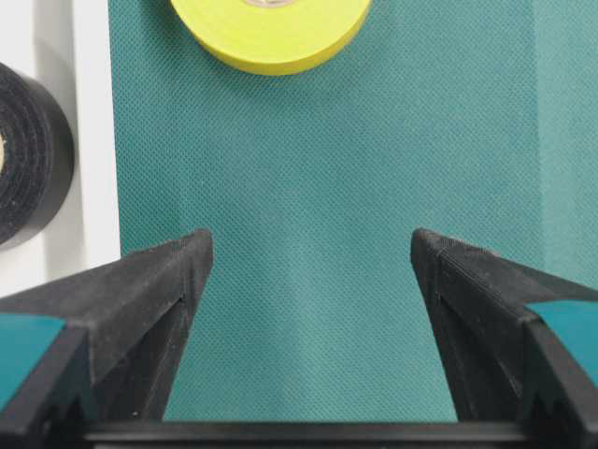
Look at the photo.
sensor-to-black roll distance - 19.4 centimetres
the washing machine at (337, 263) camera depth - Can't see any washing machine
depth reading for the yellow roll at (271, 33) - 19.9 centimetres
